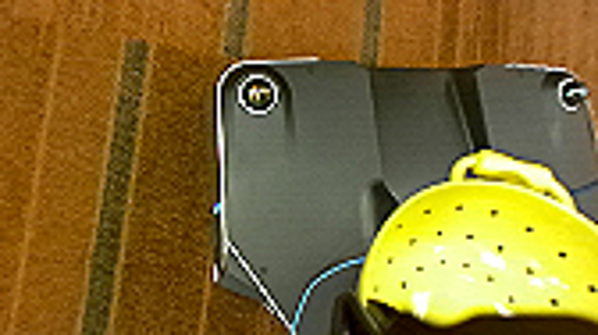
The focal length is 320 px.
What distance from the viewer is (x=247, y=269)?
1.354ft

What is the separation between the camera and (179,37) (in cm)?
69.3

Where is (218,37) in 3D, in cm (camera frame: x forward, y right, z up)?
(71.2, -17.6, 28.7)

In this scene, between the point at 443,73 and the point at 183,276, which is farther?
the point at 183,276

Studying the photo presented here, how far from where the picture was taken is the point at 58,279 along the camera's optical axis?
62.9 centimetres

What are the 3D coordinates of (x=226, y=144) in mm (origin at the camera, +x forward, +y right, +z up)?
(433, -98, 31)

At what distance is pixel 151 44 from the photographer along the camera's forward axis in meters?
0.680

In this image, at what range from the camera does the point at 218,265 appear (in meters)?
0.415

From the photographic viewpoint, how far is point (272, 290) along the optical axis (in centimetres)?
41.3

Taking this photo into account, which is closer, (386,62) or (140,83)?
(140,83)

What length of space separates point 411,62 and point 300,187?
563mm

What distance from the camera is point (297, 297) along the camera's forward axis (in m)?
0.417

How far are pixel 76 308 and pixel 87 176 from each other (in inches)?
10.21

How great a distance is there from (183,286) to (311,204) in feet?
1.324

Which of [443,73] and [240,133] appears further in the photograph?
[443,73]

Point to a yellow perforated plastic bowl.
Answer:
[485, 258]

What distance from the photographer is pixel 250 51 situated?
727mm

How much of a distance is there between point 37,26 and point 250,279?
2.180 ft
